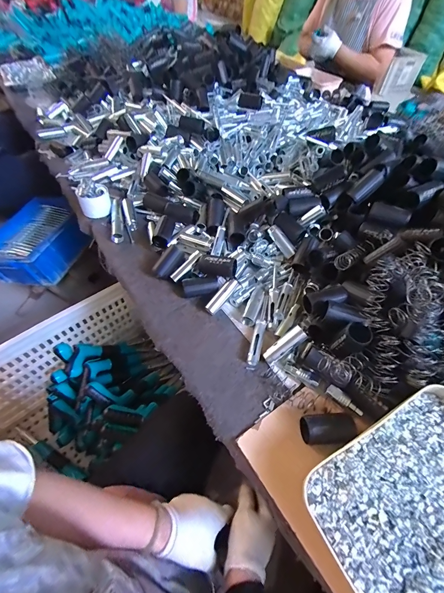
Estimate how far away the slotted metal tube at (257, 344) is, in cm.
43.6
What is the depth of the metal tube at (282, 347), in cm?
40.9
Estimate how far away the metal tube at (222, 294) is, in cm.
47.7
